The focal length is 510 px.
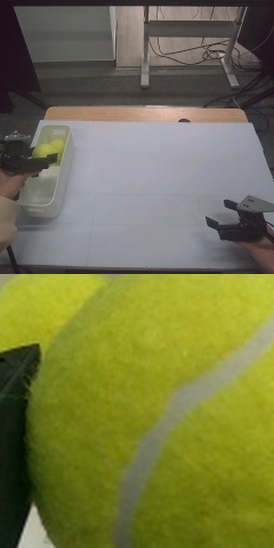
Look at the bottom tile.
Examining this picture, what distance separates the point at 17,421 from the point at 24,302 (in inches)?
3.79

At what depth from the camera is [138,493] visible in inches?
3.00

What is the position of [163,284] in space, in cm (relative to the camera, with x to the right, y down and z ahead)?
(0.4, -2.0, 8.0)

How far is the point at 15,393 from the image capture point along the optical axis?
0.093 metres

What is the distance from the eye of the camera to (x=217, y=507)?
0.072 meters

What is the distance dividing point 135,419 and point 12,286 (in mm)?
127

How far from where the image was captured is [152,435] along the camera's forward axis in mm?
74

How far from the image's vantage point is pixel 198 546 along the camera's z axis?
0.074 metres

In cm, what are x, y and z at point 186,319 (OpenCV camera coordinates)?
(0.8, -1.4, 7.6)

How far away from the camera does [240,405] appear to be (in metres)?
0.071

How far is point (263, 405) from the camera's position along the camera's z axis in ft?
0.231

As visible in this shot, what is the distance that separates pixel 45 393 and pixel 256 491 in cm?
4.0

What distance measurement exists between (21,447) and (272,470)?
0.048 m

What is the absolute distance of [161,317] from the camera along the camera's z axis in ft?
0.253

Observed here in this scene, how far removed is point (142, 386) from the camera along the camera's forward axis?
0.247 feet

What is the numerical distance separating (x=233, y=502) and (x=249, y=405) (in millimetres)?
14

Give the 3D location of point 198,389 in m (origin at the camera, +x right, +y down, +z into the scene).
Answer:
(0.009, -0.003, 0.072)
